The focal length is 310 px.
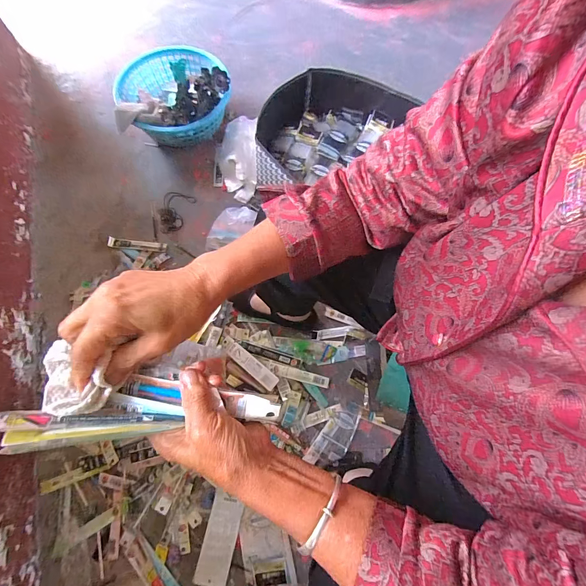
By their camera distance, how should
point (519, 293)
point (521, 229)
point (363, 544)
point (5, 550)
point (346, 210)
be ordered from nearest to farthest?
point (519, 293) < point (521, 229) < point (363, 544) < point (346, 210) < point (5, 550)

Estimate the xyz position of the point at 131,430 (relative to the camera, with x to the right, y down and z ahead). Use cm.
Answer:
(-12.7, 10.9, 23.7)

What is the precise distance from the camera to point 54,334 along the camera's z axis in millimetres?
834

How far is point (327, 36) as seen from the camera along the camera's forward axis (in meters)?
1.180

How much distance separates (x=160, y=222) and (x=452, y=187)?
84.4 centimetres

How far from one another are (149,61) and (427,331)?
1177 millimetres

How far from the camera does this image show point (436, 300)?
0.248 meters

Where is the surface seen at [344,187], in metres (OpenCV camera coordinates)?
(0.049, -0.099, 0.298)

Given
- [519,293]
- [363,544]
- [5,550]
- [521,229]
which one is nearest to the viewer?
[519,293]

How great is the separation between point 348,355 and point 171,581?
1.983 ft

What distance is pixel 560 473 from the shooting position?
0.157 meters

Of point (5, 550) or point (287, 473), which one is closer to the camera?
point (287, 473)

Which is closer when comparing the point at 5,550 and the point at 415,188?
the point at 415,188

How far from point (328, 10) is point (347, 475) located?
157.9cm

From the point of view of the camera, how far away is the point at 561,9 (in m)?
0.134

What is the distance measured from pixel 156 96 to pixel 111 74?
23.6cm

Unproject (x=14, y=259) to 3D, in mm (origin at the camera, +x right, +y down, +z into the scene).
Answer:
(-716, -83, 805)

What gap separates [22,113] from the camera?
3.320ft

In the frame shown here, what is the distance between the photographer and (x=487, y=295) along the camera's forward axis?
0.677 feet

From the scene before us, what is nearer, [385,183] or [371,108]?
[385,183]

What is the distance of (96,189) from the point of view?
943 millimetres

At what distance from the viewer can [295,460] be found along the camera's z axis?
10.23 inches

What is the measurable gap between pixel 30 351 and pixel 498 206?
38.47 inches
